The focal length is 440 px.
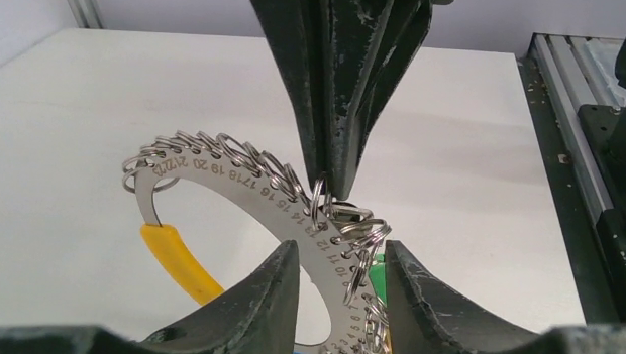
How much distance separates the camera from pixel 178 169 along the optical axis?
6.86 inches

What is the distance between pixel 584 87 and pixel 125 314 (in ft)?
1.808

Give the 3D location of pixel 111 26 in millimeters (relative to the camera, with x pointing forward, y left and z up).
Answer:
(796, 347, 260)

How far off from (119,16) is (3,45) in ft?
0.643

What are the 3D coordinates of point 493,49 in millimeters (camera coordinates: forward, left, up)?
(666, -281, 198)

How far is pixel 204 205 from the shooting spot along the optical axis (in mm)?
396

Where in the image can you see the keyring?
[219, 179]

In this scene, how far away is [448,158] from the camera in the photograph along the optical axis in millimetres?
428

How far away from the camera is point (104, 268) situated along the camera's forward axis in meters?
0.347

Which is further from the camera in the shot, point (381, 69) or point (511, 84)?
point (511, 84)

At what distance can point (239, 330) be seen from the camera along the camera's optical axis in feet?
0.246

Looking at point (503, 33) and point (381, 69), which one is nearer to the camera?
point (381, 69)

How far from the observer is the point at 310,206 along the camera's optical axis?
0.533 feet

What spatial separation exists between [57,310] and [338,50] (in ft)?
0.995

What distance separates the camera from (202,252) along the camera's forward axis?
354mm

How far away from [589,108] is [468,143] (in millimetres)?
149

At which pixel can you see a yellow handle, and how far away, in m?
(181,262), 0.202 m

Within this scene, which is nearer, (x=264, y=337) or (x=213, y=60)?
(x=264, y=337)

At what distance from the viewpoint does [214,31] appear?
0.753 meters
